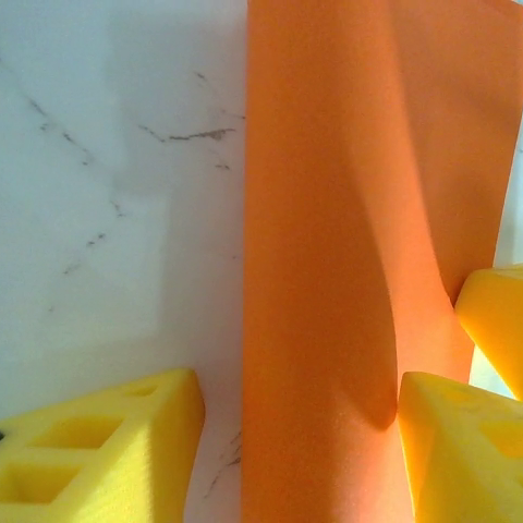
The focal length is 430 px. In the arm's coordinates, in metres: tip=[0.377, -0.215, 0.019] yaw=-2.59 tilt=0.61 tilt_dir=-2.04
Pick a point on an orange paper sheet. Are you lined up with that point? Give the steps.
Orange paper sheet: at (368, 92)
Where the gripper would land if lowered straight down: (293, 388)
Error right in the picture: about 0.017 m
Error up in the picture: about 0.064 m
Picture right, in the arm's axes = (cos(yaw), sin(yaw)) = (cos(-2.59), sin(-2.59)) = (-0.852, -0.524)
Picture up, in the arm's axes = (-sin(yaw), cos(yaw)) = (0.524, -0.852)
Move = error right * picture right + error up * picture up = 0.017 * (-0.852, -0.524) + 0.064 * (0.524, -0.852) = (0.019, -0.063) m
New position = tip + move = (0.377, -0.215) + (0.019, -0.063) = (0.396, -0.278) m
Length of the move = sqrt(0.019^2 + (-0.063)^2) = 0.066 m
Lined up (within 0.02 m)? 0.066 >= 0.02, so no
